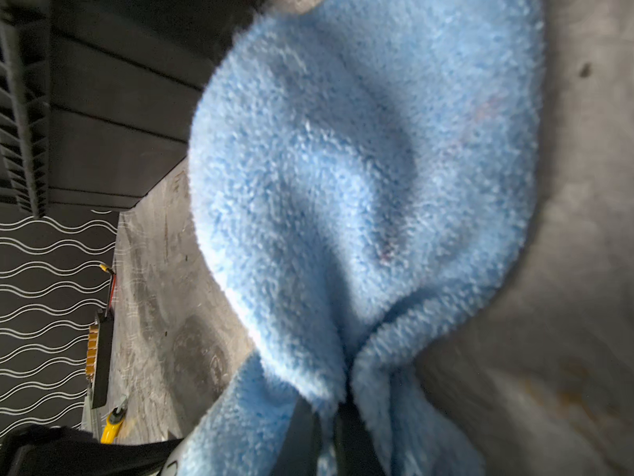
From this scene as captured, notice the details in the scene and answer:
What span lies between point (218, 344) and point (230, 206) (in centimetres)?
13.7

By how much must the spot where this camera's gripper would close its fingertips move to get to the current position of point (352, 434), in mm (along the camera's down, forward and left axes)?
(-3, -28, -3)

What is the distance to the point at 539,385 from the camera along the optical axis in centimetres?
6.1

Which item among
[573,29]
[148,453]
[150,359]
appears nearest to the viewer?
[573,29]

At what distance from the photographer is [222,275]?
0.08 metres

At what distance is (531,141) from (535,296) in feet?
0.12

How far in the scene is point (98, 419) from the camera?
51.7 centimetres

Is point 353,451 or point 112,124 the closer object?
point 353,451

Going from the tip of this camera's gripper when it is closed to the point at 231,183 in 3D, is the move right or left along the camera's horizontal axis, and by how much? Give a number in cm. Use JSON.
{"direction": "left", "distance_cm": 3.0}

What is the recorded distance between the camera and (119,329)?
45.0cm

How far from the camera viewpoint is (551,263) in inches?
2.37

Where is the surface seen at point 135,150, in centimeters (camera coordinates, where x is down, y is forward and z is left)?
(-7.1, 23.8, 15.5)

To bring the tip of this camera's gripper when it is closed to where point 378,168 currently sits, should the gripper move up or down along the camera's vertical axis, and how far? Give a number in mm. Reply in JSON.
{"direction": "up", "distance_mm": 67}

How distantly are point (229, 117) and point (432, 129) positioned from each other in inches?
2.22

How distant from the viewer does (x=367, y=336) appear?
0.08m

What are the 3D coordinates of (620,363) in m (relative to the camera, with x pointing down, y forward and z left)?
(0.024, 0.052, -0.063)

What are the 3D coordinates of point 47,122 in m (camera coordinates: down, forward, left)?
(-0.069, 0.179, 0.172)

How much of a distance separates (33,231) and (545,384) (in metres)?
0.72

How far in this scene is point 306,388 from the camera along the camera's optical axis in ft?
0.26

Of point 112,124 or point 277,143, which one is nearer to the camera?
point 277,143

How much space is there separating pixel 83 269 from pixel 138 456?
0.54 meters

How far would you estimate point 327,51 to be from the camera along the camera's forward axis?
75 mm

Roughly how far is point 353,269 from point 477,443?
5.6 cm

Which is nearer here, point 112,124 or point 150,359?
point 112,124

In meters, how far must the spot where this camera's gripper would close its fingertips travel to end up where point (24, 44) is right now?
0.18

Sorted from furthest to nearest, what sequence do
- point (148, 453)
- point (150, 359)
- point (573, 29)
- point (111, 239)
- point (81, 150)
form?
point (111, 239), point (150, 359), point (81, 150), point (148, 453), point (573, 29)

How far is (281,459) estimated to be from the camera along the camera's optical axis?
0.06 metres
